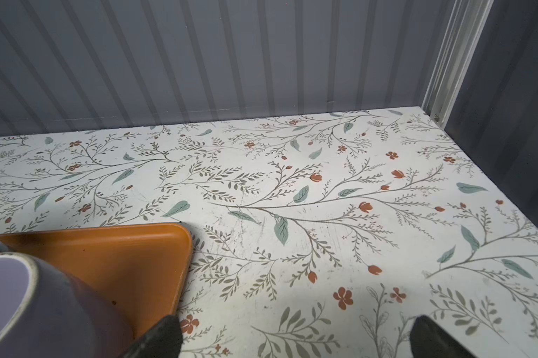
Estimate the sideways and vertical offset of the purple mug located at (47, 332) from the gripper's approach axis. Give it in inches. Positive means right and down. -4.7, 0.8
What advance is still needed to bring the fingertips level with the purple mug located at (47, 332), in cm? 1.3
